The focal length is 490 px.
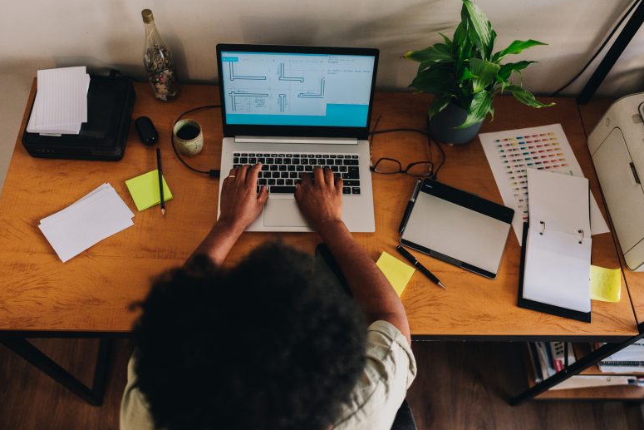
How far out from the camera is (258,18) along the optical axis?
132cm

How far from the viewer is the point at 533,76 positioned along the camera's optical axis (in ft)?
5.06

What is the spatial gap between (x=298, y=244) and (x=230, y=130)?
14.8 inches

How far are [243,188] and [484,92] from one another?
0.65 m

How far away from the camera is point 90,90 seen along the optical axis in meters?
1.39

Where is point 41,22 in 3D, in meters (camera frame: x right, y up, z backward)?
(-0.74, 0.51, -1.32)

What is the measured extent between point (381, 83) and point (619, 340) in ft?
3.21

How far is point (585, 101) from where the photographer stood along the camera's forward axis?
154cm

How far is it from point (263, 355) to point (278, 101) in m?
0.82

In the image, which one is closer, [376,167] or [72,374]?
[376,167]

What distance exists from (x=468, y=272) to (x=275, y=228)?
1.65ft

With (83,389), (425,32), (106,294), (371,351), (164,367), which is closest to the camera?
(164,367)

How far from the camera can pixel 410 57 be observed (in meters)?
1.27

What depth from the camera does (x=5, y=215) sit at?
126 cm

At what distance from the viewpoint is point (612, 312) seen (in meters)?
1.22

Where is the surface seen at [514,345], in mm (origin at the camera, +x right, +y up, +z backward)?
(774, -524, -1963)

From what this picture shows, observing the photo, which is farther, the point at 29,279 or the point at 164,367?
the point at 29,279

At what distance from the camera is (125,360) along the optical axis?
1.88 m

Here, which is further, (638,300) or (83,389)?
(83,389)

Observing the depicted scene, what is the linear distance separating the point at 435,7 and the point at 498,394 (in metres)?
1.42

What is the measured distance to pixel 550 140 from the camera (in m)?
1.44

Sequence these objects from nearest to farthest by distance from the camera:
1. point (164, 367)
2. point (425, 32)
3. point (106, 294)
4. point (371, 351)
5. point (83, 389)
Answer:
point (164, 367) → point (371, 351) → point (106, 294) → point (425, 32) → point (83, 389)

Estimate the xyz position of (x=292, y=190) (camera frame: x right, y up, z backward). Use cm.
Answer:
(-8, 7, -131)
